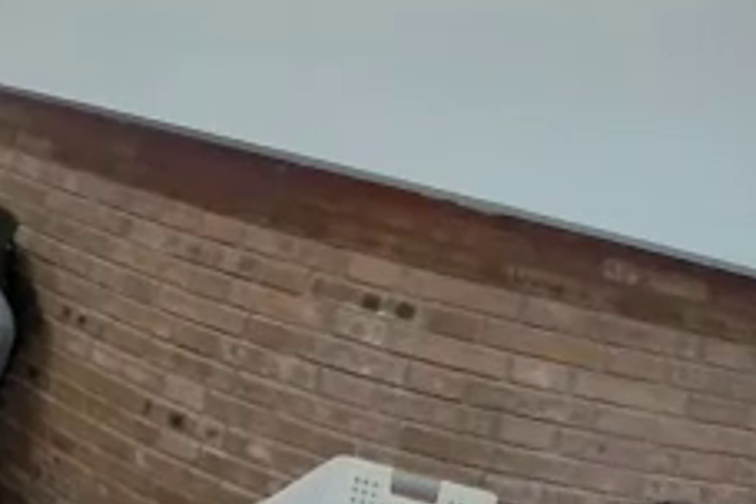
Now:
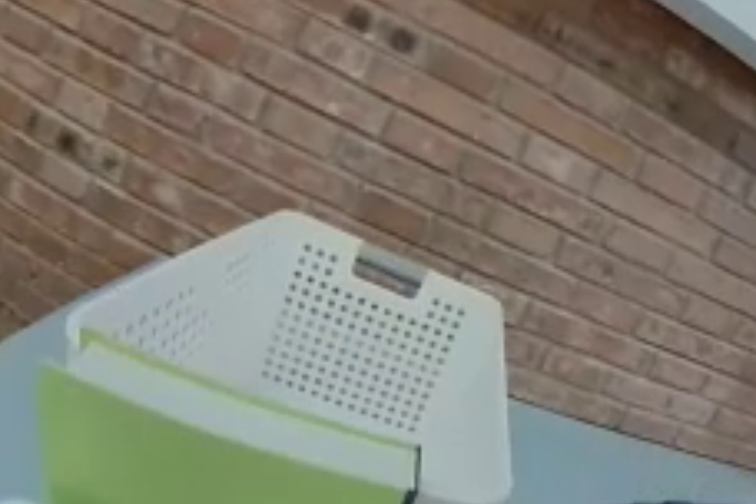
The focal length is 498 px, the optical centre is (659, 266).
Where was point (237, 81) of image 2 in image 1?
[294, 362]
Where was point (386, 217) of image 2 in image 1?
[421, 443]
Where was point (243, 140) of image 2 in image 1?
[308, 405]
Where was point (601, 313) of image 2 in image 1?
[606, 484]
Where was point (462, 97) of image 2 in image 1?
[456, 343]
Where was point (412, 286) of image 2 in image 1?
[433, 496]
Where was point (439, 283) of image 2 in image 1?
[451, 490]
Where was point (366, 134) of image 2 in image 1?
[394, 384]
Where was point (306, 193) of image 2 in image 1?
[360, 437]
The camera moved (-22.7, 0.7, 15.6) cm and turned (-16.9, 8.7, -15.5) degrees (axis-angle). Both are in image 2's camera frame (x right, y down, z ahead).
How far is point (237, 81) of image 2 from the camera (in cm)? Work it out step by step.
Match in image 1: (294, 362)
Lens distortion: too large to triangulate
Estimated depth ~ 56.4 cm
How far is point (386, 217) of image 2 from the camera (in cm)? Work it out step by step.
Match in image 1: (421, 443)
Lens distortion: too large to triangulate
Estimated depth ~ 68.3 cm
